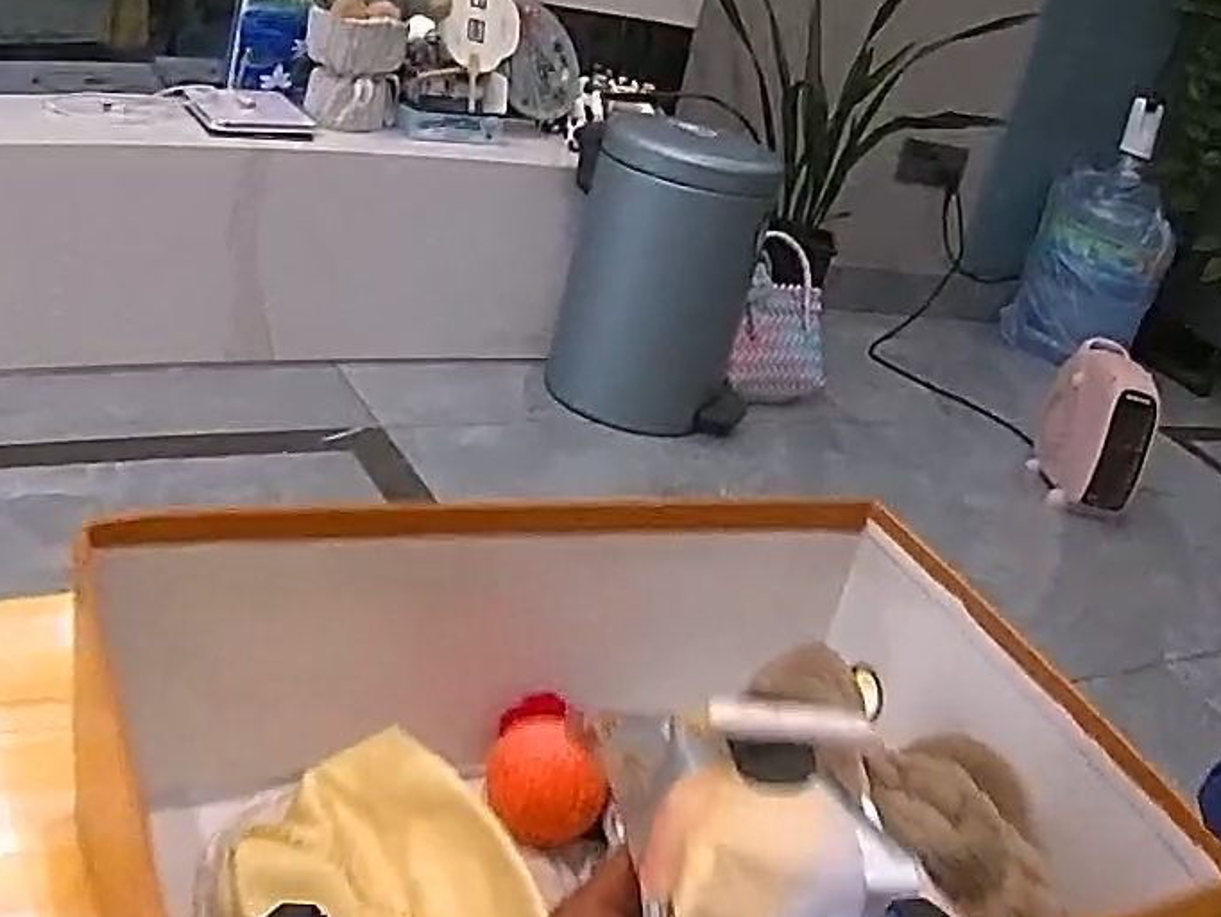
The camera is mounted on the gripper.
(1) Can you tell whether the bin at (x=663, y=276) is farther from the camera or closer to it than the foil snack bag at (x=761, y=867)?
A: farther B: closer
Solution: A
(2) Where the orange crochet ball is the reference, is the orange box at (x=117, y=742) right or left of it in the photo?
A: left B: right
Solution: A
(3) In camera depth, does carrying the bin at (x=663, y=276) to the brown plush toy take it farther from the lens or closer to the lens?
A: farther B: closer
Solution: B
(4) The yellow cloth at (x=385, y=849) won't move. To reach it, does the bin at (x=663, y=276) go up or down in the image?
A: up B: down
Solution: B
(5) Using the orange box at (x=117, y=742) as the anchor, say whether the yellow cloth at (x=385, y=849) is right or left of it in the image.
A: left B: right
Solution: B
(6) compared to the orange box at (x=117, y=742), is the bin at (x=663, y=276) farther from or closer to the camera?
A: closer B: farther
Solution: B
